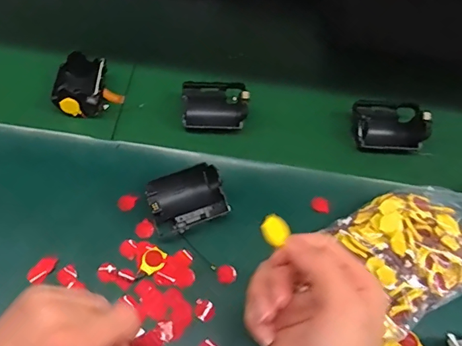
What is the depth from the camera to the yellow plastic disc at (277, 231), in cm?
30.8
